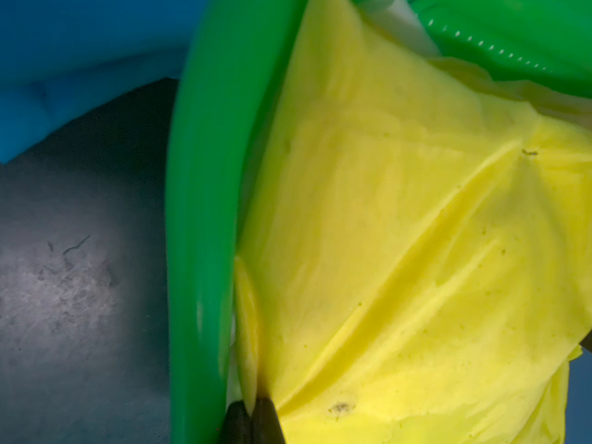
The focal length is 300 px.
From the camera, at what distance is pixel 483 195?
0.10m

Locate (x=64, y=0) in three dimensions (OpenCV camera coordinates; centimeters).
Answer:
(-6.8, -6.1, 8.0)

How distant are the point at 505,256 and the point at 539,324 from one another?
35 millimetres

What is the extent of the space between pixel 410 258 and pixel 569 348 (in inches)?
3.52

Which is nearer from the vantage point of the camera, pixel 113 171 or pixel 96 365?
pixel 113 171

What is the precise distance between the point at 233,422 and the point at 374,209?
0.06m

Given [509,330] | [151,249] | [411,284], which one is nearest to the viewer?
[411,284]

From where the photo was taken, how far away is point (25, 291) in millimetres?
122

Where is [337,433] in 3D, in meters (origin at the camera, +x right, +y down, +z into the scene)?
(0.013, 0.067, 0.106)

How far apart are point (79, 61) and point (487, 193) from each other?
0.14m

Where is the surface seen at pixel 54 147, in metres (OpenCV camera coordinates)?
(-0.097, -0.028, 0.110)

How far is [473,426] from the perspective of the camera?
0.444 ft

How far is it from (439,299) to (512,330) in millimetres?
40

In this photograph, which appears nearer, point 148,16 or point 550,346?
point 148,16

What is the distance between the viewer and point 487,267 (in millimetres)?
109

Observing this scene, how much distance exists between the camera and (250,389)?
3.43 inches

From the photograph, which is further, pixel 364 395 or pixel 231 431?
pixel 364 395

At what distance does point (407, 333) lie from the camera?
102mm

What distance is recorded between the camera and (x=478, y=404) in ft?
0.41

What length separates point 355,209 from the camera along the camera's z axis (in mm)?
84

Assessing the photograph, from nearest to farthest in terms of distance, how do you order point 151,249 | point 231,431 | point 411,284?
point 231,431 < point 411,284 < point 151,249

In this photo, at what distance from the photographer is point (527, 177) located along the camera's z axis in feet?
0.38

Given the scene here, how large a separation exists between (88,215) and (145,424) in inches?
5.40
